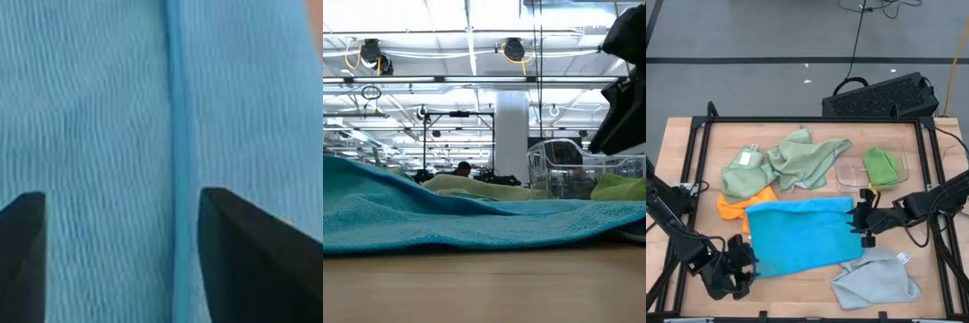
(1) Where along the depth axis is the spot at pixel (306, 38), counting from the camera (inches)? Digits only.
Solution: 8.5
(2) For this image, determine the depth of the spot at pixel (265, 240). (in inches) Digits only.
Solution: 3.5
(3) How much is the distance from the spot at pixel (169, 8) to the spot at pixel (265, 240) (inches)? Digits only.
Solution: 5.5
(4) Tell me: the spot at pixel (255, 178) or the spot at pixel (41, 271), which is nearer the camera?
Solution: spot at pixel (41, 271)
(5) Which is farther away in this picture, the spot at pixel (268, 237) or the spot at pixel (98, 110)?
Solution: spot at pixel (98, 110)
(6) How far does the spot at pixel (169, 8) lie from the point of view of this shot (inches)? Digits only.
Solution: 8.4
